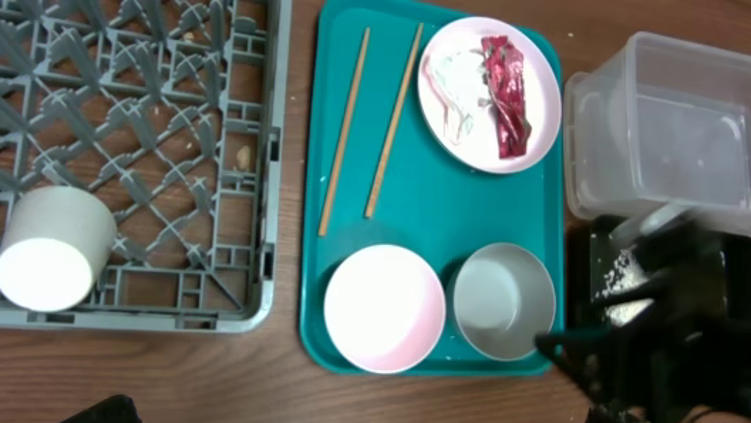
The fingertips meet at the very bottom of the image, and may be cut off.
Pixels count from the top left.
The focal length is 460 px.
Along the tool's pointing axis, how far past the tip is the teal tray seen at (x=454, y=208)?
~16.6 in

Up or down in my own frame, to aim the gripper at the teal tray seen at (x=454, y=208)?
Down

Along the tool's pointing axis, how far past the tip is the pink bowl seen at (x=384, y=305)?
~12.8 in

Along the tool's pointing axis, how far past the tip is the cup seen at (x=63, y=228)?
~8.8 in

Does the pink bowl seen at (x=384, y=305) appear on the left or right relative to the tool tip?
Right

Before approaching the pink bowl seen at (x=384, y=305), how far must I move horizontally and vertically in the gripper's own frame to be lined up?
0.8 in right; 6.9 in down

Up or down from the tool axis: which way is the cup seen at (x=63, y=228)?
Down

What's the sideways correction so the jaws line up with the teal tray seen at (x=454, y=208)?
4.0 in right

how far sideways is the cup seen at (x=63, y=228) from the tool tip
8.2 in left

